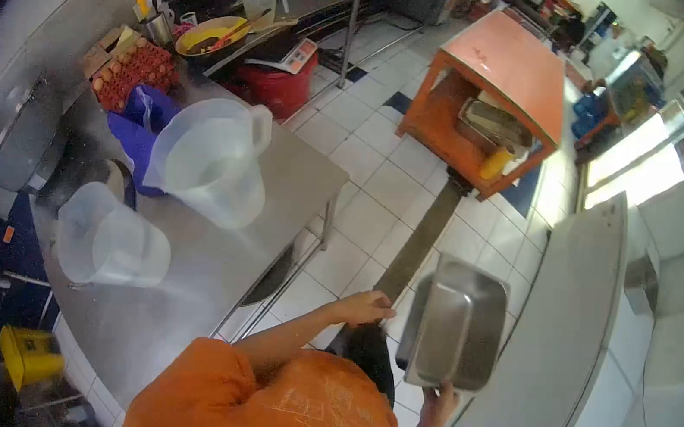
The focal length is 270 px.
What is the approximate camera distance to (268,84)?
129.9 cm

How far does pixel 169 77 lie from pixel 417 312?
1029mm

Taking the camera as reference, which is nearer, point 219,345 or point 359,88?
point 219,345

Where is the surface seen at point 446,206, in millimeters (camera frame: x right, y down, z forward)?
(701, -52, 1695)

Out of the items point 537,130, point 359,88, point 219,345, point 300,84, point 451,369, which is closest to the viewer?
point 219,345

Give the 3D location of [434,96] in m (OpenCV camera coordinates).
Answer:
(0.672, -0.868, 1.737)

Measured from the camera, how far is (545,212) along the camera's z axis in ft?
5.912

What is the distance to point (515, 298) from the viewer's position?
148.1 centimetres

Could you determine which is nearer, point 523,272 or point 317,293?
point 317,293

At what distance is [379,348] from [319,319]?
956 millimetres

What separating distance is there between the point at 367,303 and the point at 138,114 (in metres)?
0.756

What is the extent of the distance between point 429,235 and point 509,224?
65.7 centimetres

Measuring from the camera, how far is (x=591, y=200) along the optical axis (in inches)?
67.48

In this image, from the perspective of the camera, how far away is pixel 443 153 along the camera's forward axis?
1.663 m

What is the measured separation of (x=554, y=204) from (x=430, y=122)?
4.710ft

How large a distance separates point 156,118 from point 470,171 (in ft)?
5.657

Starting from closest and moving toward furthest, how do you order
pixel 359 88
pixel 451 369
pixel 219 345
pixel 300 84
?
pixel 219 345
pixel 451 369
pixel 300 84
pixel 359 88

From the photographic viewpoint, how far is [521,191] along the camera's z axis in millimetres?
1768

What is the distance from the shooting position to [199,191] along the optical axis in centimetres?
44.2

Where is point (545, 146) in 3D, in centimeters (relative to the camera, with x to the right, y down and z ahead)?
(106.2, -37.0, 106.6)

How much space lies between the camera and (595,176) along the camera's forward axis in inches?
73.31

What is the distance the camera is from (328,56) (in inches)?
77.69
